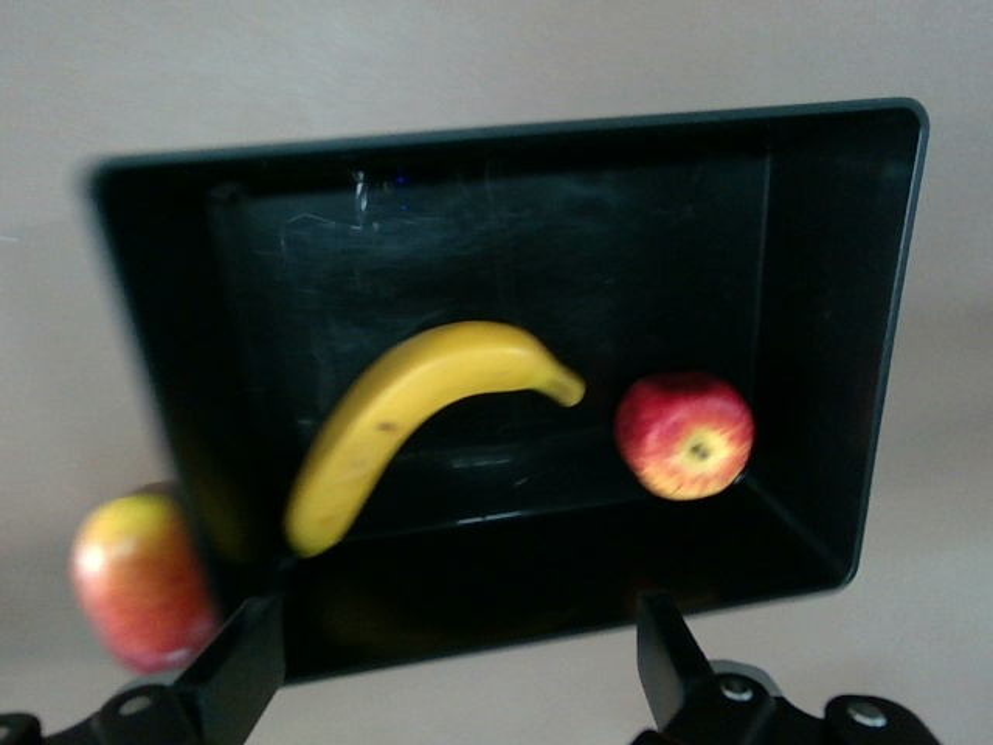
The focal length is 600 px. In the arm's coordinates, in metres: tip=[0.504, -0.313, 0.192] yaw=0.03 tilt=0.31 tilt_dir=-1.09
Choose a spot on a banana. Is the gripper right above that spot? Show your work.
Banana: pixel (413, 419)
Spot straight below the gripper: (438, 393)
Offset right in the image ~ -0.014 m
Offset up in the image ~ -0.014 m
Image right, in the arm's axes = (cos(yaw), sin(yaw)) = (cos(0.03), sin(0.03)) = (1.000, 0.030)
Image up, in the arm's axes = (-sin(yaw), cos(yaw)) = (-0.030, 1.000)
Move = offset right * image right + offset up * image up = -0.014 * (1.000, 0.030) + (-0.014) * (-0.030, 1.000) = (-0.014, -0.014) m
Target = tip + move = (0.504, -0.313) + (-0.014, -0.014) = (0.490, -0.327) m
Distance to move = sqrt((-0.014)**2 + (-0.014)**2) = 0.01980 m
Lined up (within 0.02 m)? 0.01980 < 0.02, so yes
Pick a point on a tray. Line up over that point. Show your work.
Tray: pixel (885, 311)
Spot straight below the gripper: (438, 393)
Offset right in the image ~ 0.204 m
Offset up in the image ~ 0.045 m
Image right, in the arm's axes = (cos(yaw), sin(yaw)) = (cos(0.03), sin(0.03)) = (1.000, 0.030)
Image up, in the arm's axes = (-sin(yaw), cos(yaw)) = (-0.030, 1.000)
Move = offset right * image right + offset up * image up = 0.204 * (1.000, 0.030) + 0.045 * (-0.030, 1.000) = (0.203, 0.051) m
Target = tip + move = (0.504, -0.313) + (0.203, 0.051) = (0.707, -0.262) m
Distance to move = sqrt(0.203**2 + 0.051**2) = 0.209 m
Lined up to begin with (within 0.02 m)? 0.209 >= 0.02, so no
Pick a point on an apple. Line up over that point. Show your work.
Apple: pixel (685, 436)
Spot straight below the gripper: (438, 393)
Offset right in the image ~ 0.124 m
Offset up in the image ~ -0.025 m
Image right, in the arm's axes = (cos(yaw), sin(yaw)) = (cos(0.03), sin(0.03)) = (1.000, 0.030)
Image up, in the arm's axes = (-sin(yaw), cos(yaw)) = (-0.030, 1.000)
Move = offset right * image right + offset up * image up = 0.124 * (1.000, 0.030) + (-0.025) * (-0.030, 1.000) = (0.125, -0.021) m
Target = tip + move = (0.504, -0.313) + (0.125, -0.021) = (0.629, -0.334) m
Distance to move = sqrt(0.125**2 + (-0.021)**2) = 0.127 m
Lined up to begin with (within 0.02 m)? 0.127 >= 0.02, so no
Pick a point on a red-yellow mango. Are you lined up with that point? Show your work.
Red-yellow mango: pixel (138, 582)
Spot straight below the gripper: (438, 393)
Offset right in the image ~ -0.162 m
Offset up in the image ~ -0.090 m
Image right, in the arm's axes = (cos(yaw), sin(yaw)) = (cos(0.03), sin(0.03)) = (1.000, 0.030)
Image up, in the arm's axes = (-sin(yaw), cos(yaw)) = (-0.030, 1.000)
Move = offset right * image right + offset up * image up = -0.162 * (1.000, 0.030) + (-0.090) * (-0.030, 1.000) = (-0.159, -0.095) m
Target = tip + move = (0.504, -0.313) + (-0.159, -0.095) = (0.345, -0.408) m
Distance to move = sqrt((-0.159)**2 + (-0.095)**2) = 0.185 m
Lined up (within 0.02 m)? 0.185 >= 0.02, so no
